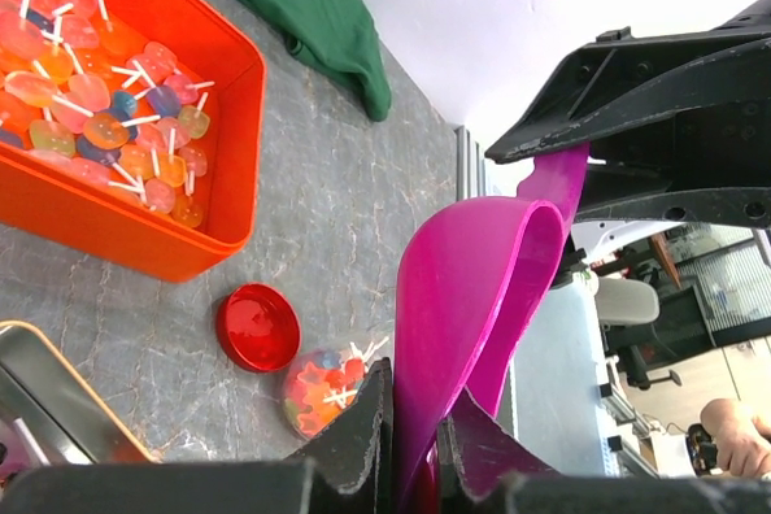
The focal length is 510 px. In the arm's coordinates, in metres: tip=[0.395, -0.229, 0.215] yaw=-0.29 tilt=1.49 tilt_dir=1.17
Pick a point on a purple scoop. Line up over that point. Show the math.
Purple scoop: at (477, 269)
Going straight down, the gripper lands at: (108, 477)
Offset right in the picture ~ -0.021 m (as if seen from straight overhead; perspective puts the point's pixel right of the landing spot)
Offset up in the picture ~ 0.008 m
Picture right, in the arm's axes = (cos(yaw), sin(yaw)) = (cos(-0.29), sin(-0.29)) = (0.958, -0.286)
Picture up, in the arm's axes = (-sin(yaw), cos(yaw)) = (0.286, 0.958)
Move = offset right * picture right + offset up * picture up = -0.021 * (0.958, -0.286) + 0.008 * (0.286, 0.958) = (-0.018, 0.014) m
Goal = tip + move = (0.395, -0.229) + (-0.018, 0.014) = (0.377, -0.215) m
Distance to move = sqrt((-0.018)**2 + 0.014**2) = 0.023 m
Lined up already (within 0.02 m)? 0.023 >= 0.02, so no
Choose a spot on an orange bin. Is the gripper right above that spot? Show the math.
Orange bin: at (44, 201)
Going straight down, the gripper lands at: (108, 477)
Offset right in the picture ~ -0.080 m
Offset up in the picture ~ 0.112 m
Picture right, in the arm's axes = (cos(yaw), sin(yaw)) = (cos(-0.29), sin(-0.29)) = (0.958, -0.286)
Picture up, in the arm's axes = (-sin(yaw), cos(yaw)) = (0.286, 0.958)
Move = offset right * picture right + offset up * picture up = -0.080 * (0.958, -0.286) + 0.112 * (0.286, 0.958) = (-0.045, 0.130) m
Goal = tip + move = (0.395, -0.229) + (-0.045, 0.130) = (0.350, -0.099) m
Distance to move = sqrt((-0.045)**2 + 0.130**2) = 0.138 m
Lined up (within 0.02 m)? 0.138 >= 0.02, so no
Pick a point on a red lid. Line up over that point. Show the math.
Red lid: at (257, 325)
Going straight down, the gripper lands at: (108, 477)
Offset right in the picture ~ 0.068 m
Offset up in the picture ~ 0.121 m
Picture right, in the arm's axes = (cos(yaw), sin(yaw)) = (cos(-0.29), sin(-0.29)) = (0.958, -0.286)
Picture up, in the arm's axes = (-sin(yaw), cos(yaw)) = (0.286, 0.958)
Move = offset right * picture right + offset up * picture up = 0.068 * (0.958, -0.286) + 0.121 * (0.286, 0.958) = (0.100, 0.096) m
Goal = tip + move = (0.395, -0.229) + (0.100, 0.096) = (0.495, -0.133) m
Distance to move = sqrt(0.100**2 + 0.096**2) = 0.139 m
Lined up already (within 0.02 m)? 0.139 >= 0.02, so no
